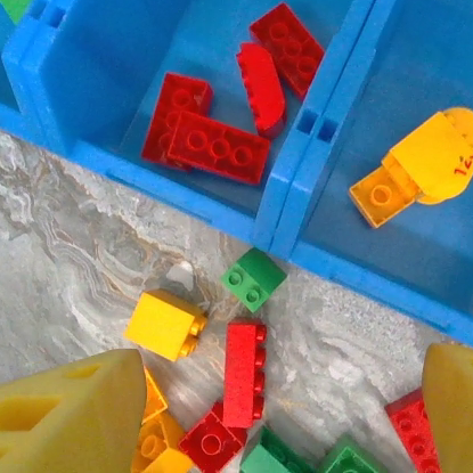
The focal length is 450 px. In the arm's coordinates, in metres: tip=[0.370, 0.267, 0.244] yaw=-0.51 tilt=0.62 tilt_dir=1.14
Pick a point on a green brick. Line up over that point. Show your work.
Green brick: at (253, 276)
Spot straight below the gripper: (302, 305)
Error right in the image: about -0.031 m
Error up in the image: about 0.021 m
Image right, in the arm's axes = (cos(yaw), sin(yaw)) = (cos(-0.51), sin(-0.51)) = (0.873, -0.488)
Image up, in the arm's axes = (-sin(yaw), cos(yaw)) = (0.488, 0.873)
Move = error right * image right + error up * image up = -0.031 * (0.873, -0.488) + 0.021 * (0.488, 0.873) = (-0.017, 0.033) m
Goal = tip + move = (0.370, 0.267) + (-0.017, 0.033) = (0.353, 0.300) m
Distance to move = sqrt((-0.017)^2 + 0.033^2) = 0.037 m
Lined up to begin with (within 0.02 m)? 0.037 >= 0.02, so no
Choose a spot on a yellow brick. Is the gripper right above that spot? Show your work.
Yellow brick: at (381, 198)
Spot straight below the gripper: (302, 305)
Error right in the image: about 0.054 m
Error up in the image: about 0.071 m
Image right, in the arm's axes = (cos(yaw), sin(yaw)) = (cos(-0.51), sin(-0.51)) = (0.873, -0.488)
Image up, in the arm's axes = (-sin(yaw), cos(yaw)) = (0.488, 0.873)
Move = error right * image right + error up * image up = 0.054 * (0.873, -0.488) + 0.071 * (0.488, 0.873) = (0.082, 0.036) m
Goal = tip + move = (0.370, 0.267) + (0.082, 0.036) = (0.452, 0.303) m
Distance to move = sqrt(0.082^2 + 0.036^2) = 0.090 m
Lined up (within 0.02 m)? 0.090 >= 0.02, so no
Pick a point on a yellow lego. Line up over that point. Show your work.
Yellow lego: at (165, 325)
Spot straight below the gripper: (302, 305)
Error right in the image: about -0.088 m
Error up in the image: about -0.009 m
Image right, in the arm's axes = (cos(yaw), sin(yaw)) = (cos(-0.51), sin(-0.51)) = (0.873, -0.488)
Image up, in the arm's axes = (-sin(yaw), cos(yaw)) = (0.488, 0.873)
Move = error right * image right + error up * image up = -0.088 * (0.873, -0.488) + (-0.009) * (0.488, 0.873) = (-0.081, 0.035) m
Goal = tip + move = (0.370, 0.267) + (-0.081, 0.035) = (0.289, 0.302) m
Distance to move = sqrt((-0.081)^2 + 0.035^2) = 0.088 m
Lined up to begin with (within 0.02 m)? 0.088 >= 0.02, so no
